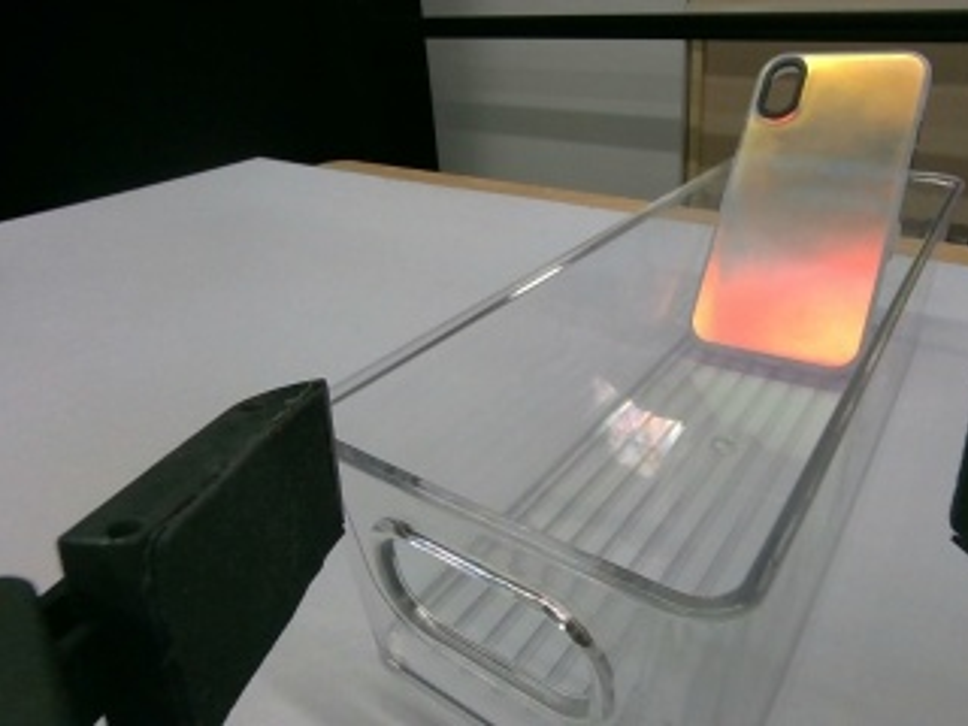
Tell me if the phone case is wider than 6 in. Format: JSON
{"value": false}

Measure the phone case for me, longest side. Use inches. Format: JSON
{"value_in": 5.5}

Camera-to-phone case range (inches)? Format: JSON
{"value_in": 11.0}

